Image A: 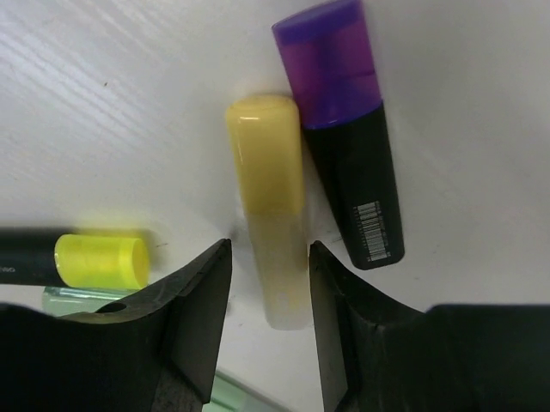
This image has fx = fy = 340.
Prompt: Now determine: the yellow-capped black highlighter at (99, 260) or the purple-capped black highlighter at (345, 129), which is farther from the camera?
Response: The yellow-capped black highlighter

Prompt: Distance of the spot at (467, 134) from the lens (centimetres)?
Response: About 12.5 cm

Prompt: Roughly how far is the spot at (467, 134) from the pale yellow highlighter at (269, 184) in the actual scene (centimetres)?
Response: About 7.6 cm

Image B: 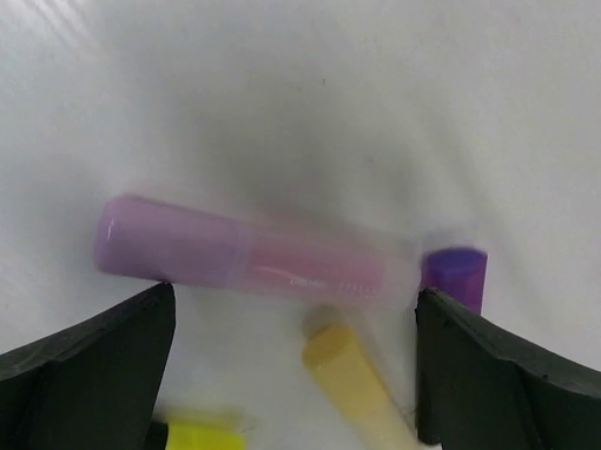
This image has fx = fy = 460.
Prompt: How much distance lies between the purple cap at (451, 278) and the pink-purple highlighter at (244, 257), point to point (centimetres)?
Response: About 8.5 cm

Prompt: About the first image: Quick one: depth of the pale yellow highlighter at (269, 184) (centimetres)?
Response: About 11.8 cm

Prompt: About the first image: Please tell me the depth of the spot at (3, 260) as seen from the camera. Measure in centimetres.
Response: About 13.7 cm

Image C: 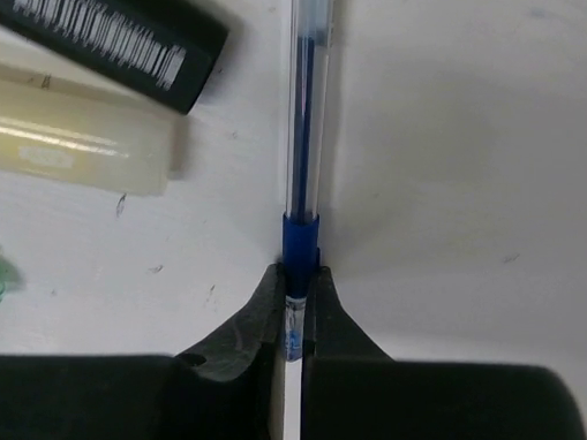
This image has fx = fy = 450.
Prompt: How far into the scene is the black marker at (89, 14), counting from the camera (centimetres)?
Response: About 9.1 cm

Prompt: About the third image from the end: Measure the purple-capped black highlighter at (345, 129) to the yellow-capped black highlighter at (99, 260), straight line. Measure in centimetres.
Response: About 11.1 cm

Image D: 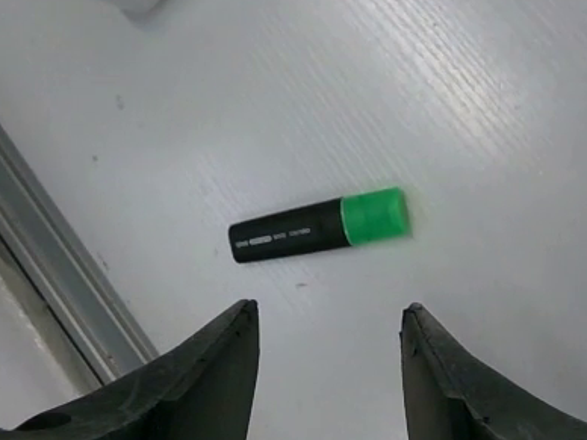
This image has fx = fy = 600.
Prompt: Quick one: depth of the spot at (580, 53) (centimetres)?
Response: About 28.2 cm

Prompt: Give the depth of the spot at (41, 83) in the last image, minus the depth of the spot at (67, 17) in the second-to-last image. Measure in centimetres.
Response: 31.7 cm

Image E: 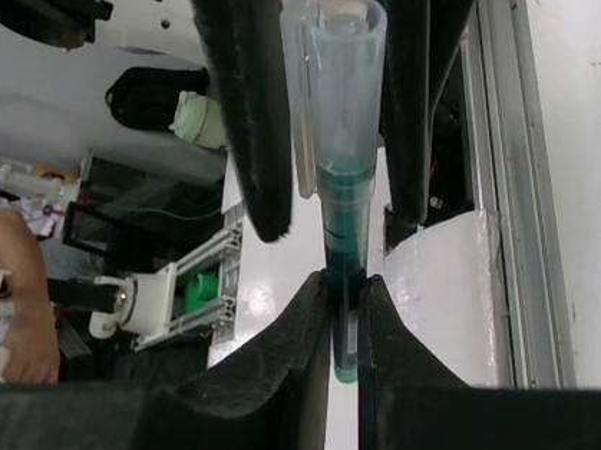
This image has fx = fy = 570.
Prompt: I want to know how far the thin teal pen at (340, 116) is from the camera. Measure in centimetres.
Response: About 9.7 cm

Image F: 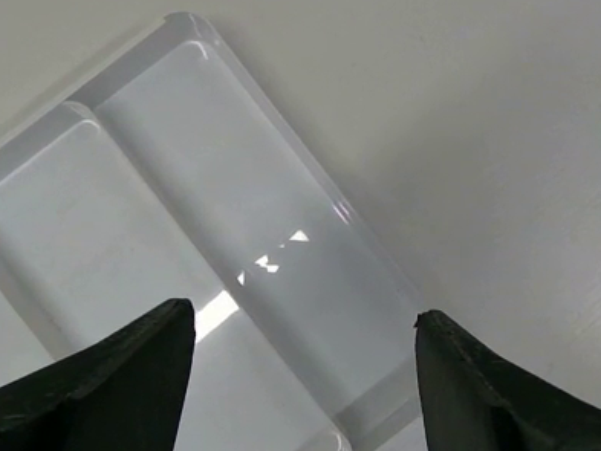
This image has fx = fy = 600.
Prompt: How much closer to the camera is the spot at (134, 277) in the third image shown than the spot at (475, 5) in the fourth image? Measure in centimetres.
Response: 14.3 cm

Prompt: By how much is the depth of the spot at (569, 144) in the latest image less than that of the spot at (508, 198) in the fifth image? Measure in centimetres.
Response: 10.7 cm

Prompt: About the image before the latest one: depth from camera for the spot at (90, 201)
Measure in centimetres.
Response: About 278.3 cm

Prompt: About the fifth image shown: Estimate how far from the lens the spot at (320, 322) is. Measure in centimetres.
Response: About 10.7 cm

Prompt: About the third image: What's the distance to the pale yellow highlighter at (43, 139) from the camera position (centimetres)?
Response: About 10.9 cm

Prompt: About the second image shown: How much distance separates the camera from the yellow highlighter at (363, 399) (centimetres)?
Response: About 19.0 cm

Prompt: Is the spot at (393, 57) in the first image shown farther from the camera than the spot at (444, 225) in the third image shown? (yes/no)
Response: No

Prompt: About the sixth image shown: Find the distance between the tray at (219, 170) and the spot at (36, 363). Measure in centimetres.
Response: About 16.1 cm

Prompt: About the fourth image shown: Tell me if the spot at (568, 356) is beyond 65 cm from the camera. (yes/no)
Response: No

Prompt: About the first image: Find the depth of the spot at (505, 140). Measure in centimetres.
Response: About 12.6 cm

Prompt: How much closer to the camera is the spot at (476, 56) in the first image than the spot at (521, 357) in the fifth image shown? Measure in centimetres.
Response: 32.7 cm

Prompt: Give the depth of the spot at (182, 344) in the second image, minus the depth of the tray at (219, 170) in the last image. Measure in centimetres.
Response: -20.3 cm

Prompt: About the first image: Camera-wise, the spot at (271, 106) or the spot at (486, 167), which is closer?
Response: The spot at (271, 106)

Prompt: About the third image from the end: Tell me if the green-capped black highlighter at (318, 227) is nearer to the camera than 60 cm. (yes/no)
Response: Yes

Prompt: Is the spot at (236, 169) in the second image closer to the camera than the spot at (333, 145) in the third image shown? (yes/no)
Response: No

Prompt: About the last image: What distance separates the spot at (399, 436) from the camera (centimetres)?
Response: About 36.9 cm

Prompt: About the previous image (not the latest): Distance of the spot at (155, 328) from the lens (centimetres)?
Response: About 108.5 cm

